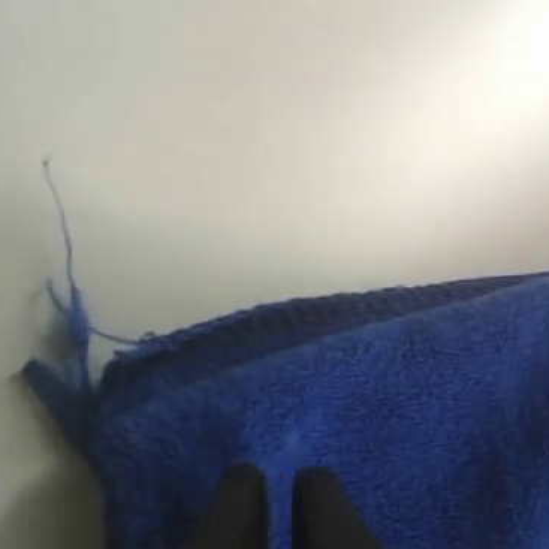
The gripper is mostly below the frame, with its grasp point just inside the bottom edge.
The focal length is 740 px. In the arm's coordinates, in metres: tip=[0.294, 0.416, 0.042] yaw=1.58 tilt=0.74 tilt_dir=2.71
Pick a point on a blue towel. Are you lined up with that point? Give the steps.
Blue towel: at (540, 437)
Going straight down, the gripper lands at: (217, 527)
Gap right in the picture ≈ 0.079 m
Gap up in the picture ≈ 0.022 m
Picture right, in the arm's axes = (cos(yaw), sin(yaw)) = (cos(1.58), sin(1.58)) = (-0.009, 1.000)
Picture up, in the arm's axes = (-sin(yaw), cos(yaw)) = (-1.000, -0.009)
Move = gap right · picture right + gap up · picture up = 0.079 · (-0.009, 1.000) + 0.022 · (-1.000, -0.009) = (-0.023, 0.079) m
Goal = tip + move = (0.294, 0.416) + (-0.023, 0.079) = (0.271, 0.495) m
Length of the move = √((-0.023)² + 0.079²) = 0.082 m
Lined up (within 0.02 m)? 0.082 ≥ 0.02, so no
